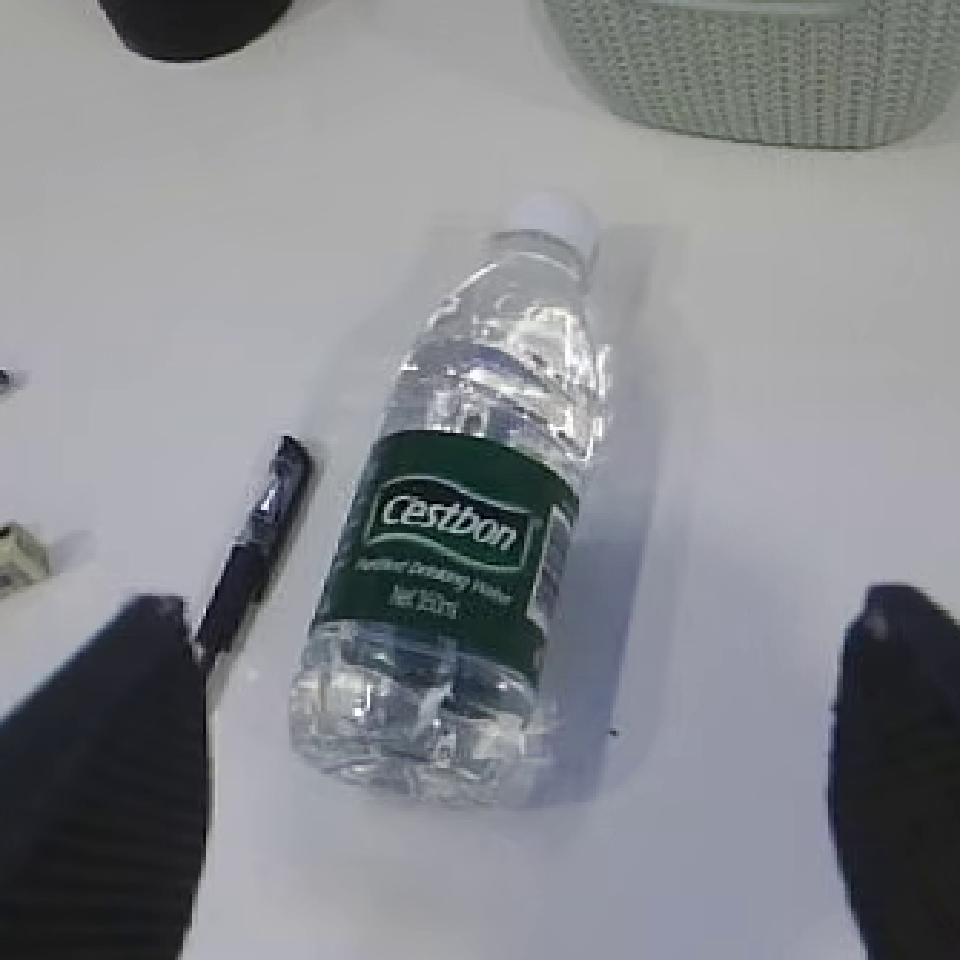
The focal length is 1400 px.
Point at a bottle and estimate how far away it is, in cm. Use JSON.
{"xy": [414, 697], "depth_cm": 33.6}
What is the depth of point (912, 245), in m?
0.437
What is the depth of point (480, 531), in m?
0.351
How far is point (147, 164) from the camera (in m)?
0.519
